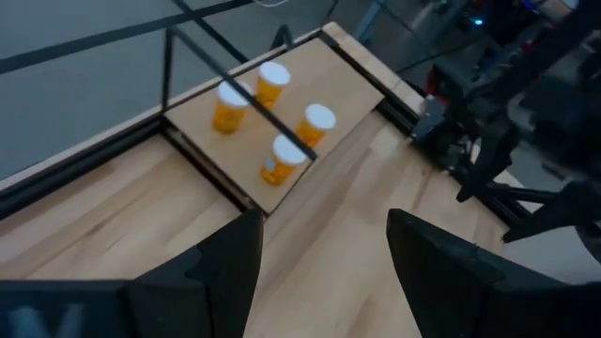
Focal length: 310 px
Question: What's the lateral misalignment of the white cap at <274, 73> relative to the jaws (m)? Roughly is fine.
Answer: left: 0.05 m

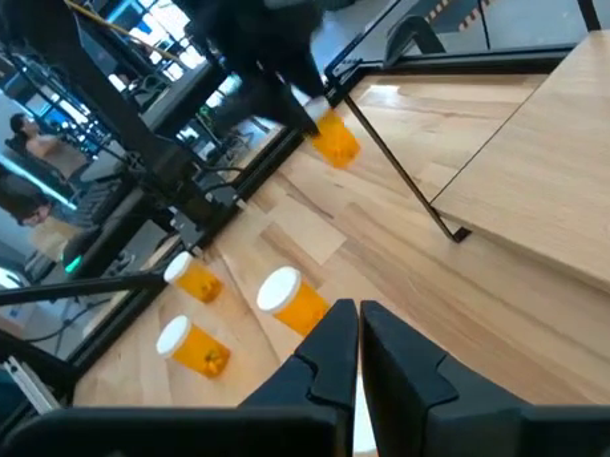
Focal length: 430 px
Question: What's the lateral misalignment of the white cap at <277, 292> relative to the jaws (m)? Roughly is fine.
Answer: left: 0.05 m

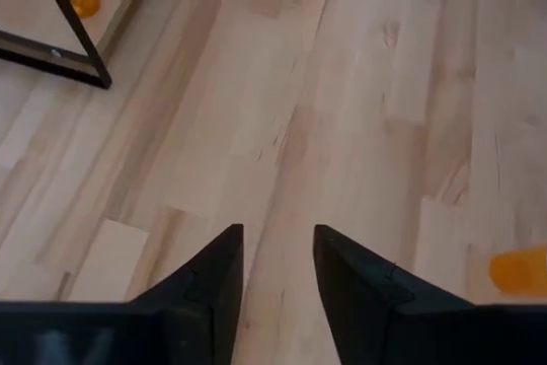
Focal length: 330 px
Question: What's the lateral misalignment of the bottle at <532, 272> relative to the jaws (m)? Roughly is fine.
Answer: right: 0.21 m

